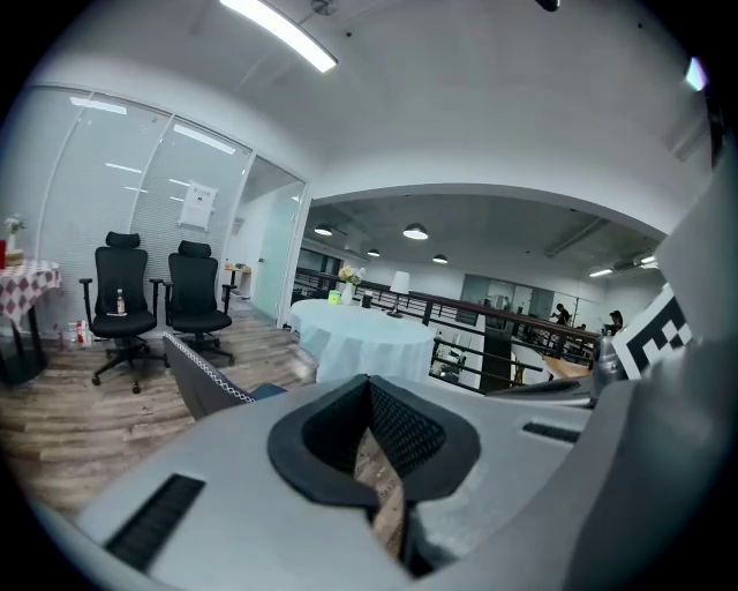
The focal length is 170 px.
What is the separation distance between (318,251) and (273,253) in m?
3.509

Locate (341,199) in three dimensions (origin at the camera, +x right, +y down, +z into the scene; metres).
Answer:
(-0.383, -1.402, 2.411)

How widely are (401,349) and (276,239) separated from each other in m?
2.762

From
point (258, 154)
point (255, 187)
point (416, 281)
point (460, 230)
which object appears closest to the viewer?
point (258, 154)

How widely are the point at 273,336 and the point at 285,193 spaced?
2390 millimetres

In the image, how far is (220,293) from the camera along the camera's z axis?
1.691m

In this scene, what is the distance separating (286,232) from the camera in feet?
8.189

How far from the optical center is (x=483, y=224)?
439.0cm

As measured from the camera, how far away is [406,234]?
140.68 inches

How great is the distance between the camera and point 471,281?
626.7 centimetres

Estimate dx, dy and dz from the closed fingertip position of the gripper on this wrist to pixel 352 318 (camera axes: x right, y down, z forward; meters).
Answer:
(-0.105, 0.108, 0.983)

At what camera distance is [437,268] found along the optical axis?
6323 millimetres

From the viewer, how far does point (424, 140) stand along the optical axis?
5.363ft

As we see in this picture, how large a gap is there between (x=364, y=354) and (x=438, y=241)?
619.2 cm

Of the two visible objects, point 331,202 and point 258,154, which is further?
point 331,202

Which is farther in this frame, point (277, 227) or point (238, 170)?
point (277, 227)

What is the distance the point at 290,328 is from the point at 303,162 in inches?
102.73

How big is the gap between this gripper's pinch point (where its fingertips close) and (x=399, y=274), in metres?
1.340

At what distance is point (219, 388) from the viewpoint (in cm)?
21.2

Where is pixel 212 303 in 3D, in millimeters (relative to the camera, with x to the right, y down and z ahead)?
(-1551, 105, 1406)

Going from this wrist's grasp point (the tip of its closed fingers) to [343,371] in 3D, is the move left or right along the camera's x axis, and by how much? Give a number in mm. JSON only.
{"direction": "left", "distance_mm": 120}

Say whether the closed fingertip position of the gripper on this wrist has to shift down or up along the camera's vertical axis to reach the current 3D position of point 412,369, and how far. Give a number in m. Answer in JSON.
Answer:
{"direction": "down", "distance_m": 0.350}

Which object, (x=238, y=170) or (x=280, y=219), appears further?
(x=280, y=219)

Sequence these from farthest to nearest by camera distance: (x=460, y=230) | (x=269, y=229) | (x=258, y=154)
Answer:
(x=460, y=230), (x=269, y=229), (x=258, y=154)

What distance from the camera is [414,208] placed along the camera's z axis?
15.499ft

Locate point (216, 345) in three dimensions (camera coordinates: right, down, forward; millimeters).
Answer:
(-1628, 573, 1483)

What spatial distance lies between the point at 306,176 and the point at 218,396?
2.982 meters
